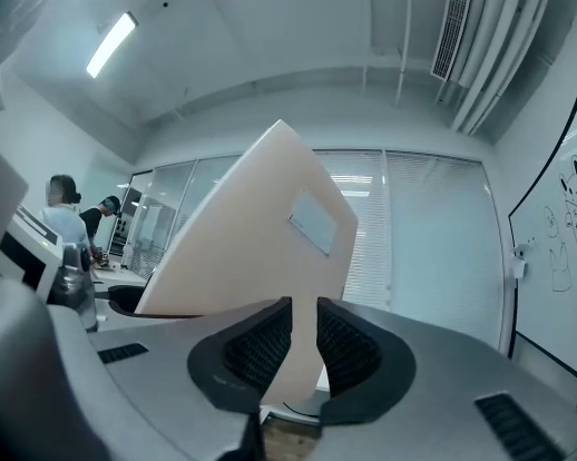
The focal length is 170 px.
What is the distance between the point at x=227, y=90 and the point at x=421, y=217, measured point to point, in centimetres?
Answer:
298
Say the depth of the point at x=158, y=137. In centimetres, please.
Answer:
263
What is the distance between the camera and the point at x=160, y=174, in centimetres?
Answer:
218
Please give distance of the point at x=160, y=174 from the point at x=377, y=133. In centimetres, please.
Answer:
298
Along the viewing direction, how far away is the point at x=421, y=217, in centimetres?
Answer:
109
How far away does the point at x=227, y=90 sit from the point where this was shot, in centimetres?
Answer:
199
